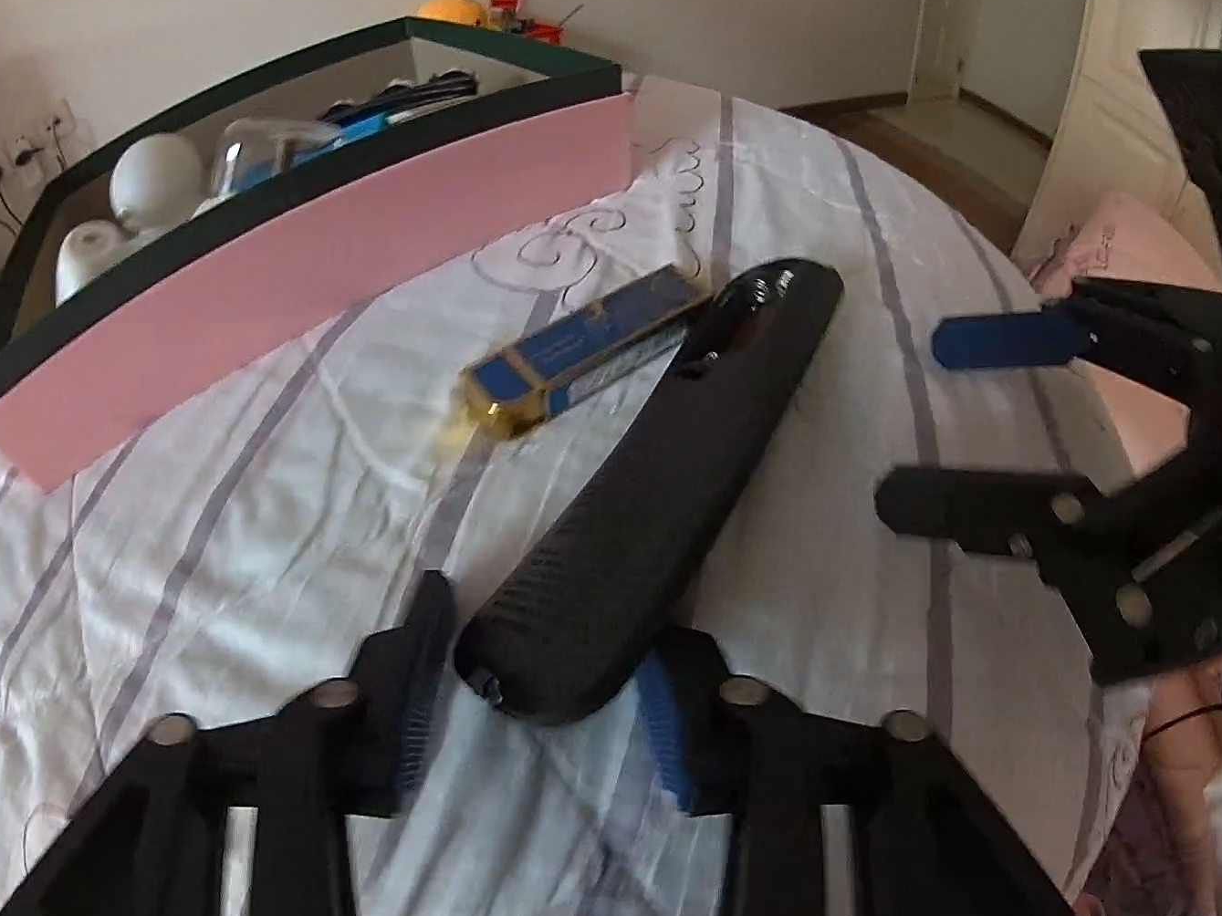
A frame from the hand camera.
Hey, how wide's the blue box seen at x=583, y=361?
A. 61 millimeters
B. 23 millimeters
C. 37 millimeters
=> B.
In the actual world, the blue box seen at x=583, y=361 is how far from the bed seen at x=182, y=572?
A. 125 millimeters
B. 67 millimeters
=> A.
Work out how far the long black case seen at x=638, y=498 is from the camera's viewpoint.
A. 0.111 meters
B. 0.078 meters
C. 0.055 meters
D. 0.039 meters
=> A.
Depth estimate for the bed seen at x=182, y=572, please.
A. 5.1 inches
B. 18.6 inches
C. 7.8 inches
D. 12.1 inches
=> A.
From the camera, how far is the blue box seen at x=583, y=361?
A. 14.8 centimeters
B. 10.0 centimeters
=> A.
